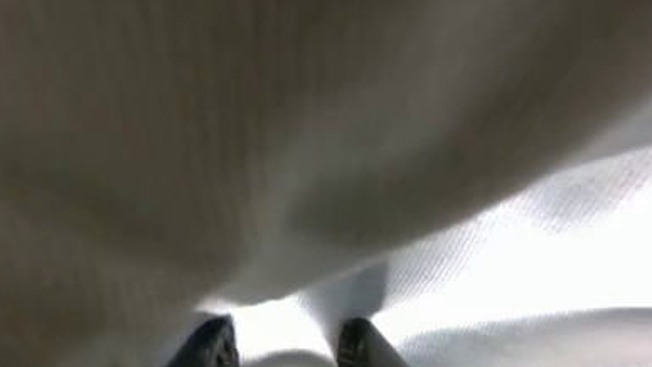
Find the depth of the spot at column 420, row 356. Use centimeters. 12.1 cm
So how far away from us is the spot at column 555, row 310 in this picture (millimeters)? 121 mm
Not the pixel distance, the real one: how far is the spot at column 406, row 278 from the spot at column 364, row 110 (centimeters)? 3.9 cm
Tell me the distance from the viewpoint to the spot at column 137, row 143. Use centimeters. 7.4 cm
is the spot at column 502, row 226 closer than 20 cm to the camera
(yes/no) Yes
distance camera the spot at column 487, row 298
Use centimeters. 11.4 cm
